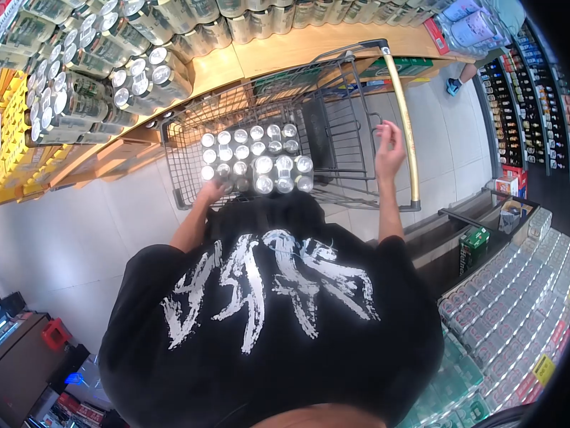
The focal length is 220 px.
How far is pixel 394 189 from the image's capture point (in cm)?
46.5

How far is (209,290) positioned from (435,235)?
163.5 cm

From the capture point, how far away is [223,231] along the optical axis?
19.21 inches

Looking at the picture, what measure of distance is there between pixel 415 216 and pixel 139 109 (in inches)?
70.87

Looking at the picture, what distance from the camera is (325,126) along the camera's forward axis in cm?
71.5

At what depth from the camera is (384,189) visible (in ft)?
1.533

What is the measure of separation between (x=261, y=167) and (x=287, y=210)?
22.6 centimetres

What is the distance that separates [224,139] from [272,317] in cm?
72.3

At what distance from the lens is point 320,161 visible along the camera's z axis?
2.668 ft

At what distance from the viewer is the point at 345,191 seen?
1.455 metres

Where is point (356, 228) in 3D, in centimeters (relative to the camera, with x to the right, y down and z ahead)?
(48.6, 9.7, 143.3)

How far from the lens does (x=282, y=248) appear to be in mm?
358

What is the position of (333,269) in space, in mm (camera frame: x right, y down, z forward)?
(80, 90, 346)

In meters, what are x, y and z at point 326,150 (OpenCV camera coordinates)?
(0.152, -0.227, 0.761)

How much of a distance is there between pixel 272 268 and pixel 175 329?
0.504 feet

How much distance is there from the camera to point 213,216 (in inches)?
22.70

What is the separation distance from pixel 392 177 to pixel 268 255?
1.110 ft

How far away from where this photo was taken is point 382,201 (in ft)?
1.566
